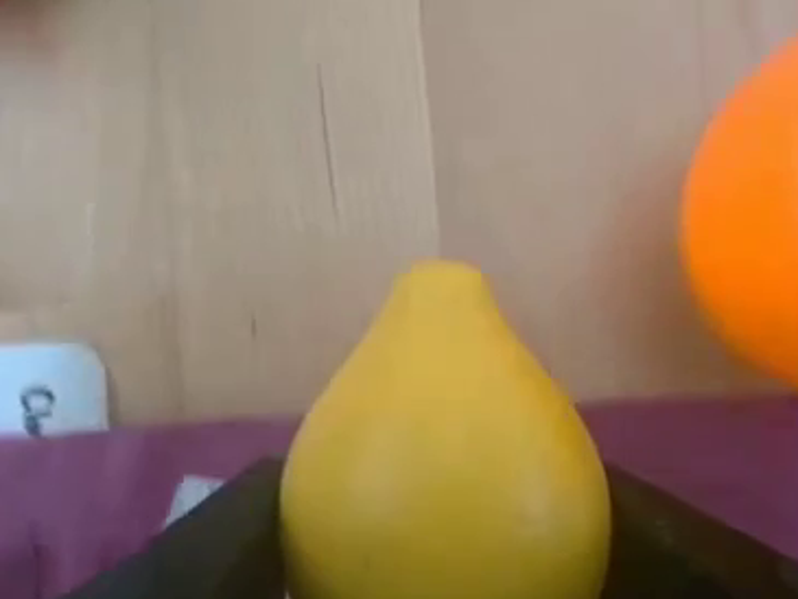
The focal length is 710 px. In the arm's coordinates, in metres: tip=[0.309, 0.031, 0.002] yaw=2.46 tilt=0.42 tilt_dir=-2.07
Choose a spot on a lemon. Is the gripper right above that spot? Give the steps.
Lemon: at (444, 503)
Going straight down, the gripper lands at: (441, 502)
Error right in the image ≈ 0.000 m
Error up in the image ≈ 0.003 m
Image right, in the arm's axes = (cos(yaw), sin(yaw)) = (cos(2.46), sin(2.46)) = (-0.777, 0.630)
Image up, in the arm's axes = (-sin(yaw), cos(yaw)) = (-0.630, -0.777)
Move = error right × image right + error up × image up = 0.000 × (-0.777, 0.630) + 0.003 × (-0.630, -0.777) = (-0.002, -0.002) m
Target = tip + move = (0.309, 0.031) + (-0.002, -0.002) = (0.307, 0.029) m
Length of the move = √((-0.002)² + (-0.002)²) = 0.003 m
Lined up (within 0.02 m)? 0.003 < 0.02, so yes
